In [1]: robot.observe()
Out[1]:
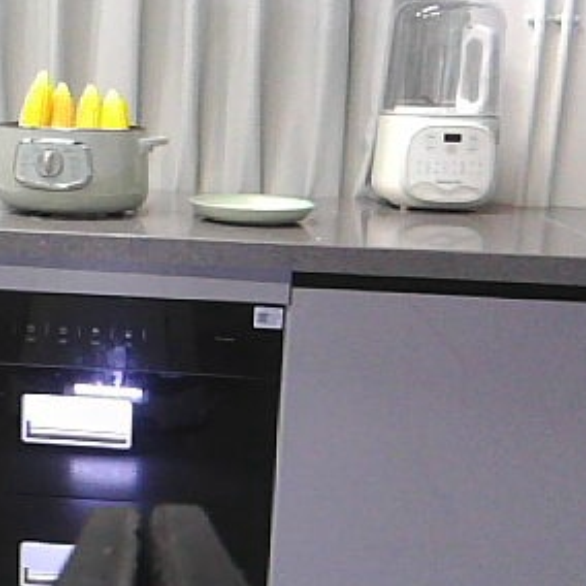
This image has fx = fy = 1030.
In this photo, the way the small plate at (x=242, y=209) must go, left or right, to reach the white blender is right.
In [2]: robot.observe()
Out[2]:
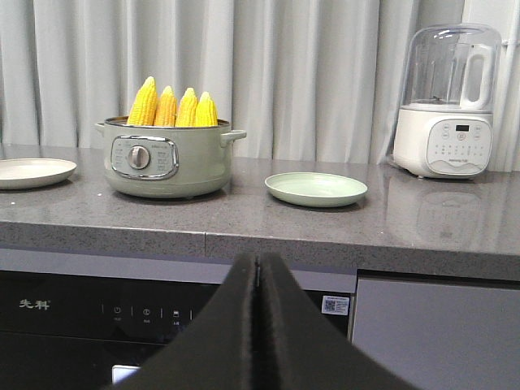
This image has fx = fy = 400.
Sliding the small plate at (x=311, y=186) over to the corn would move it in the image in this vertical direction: up.
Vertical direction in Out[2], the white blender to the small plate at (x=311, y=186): down.
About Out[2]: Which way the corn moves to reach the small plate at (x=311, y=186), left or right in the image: right.
